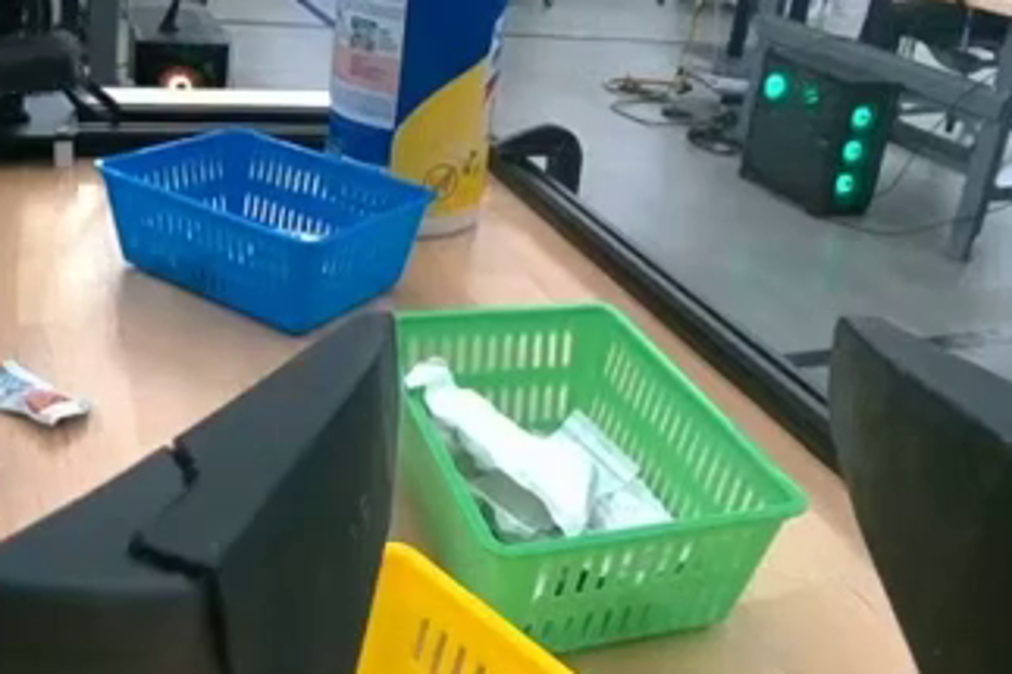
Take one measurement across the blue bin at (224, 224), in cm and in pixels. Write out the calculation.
Real size ≈ 18.0 cm
Edges: (102, 160), (399, 276)
Apparent size = √((399 - 102)² + (276 - 160)²) = 319 px
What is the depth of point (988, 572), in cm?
7.5
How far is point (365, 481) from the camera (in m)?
0.09
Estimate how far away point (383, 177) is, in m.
0.60
